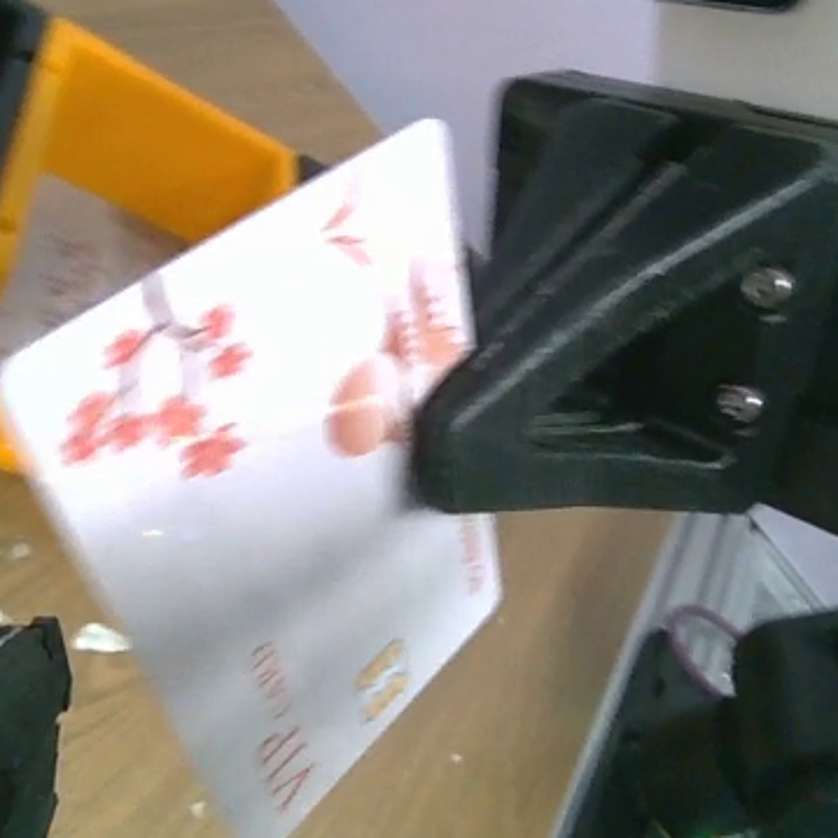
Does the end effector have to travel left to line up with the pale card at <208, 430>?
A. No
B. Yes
B
